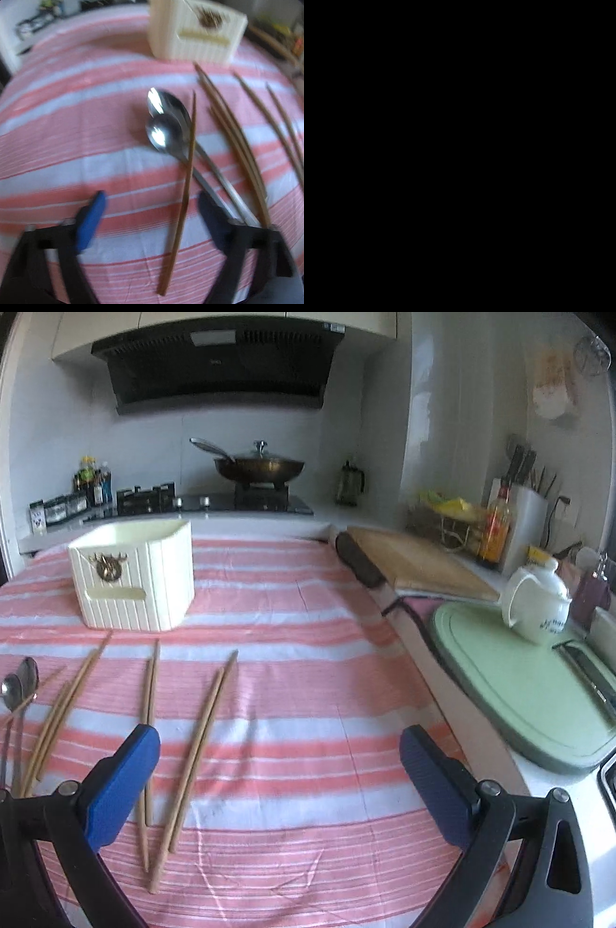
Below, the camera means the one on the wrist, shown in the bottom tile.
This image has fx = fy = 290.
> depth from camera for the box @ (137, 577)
Looks like 12.0 inches.
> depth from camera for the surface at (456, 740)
Looks like 9.4 inches.
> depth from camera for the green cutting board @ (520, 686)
Looks like 8.7 inches.
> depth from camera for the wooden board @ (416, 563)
Looks like 18.5 inches.
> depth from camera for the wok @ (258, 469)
Looks like 32.5 inches.
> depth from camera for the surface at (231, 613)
Looks like 16.0 inches.
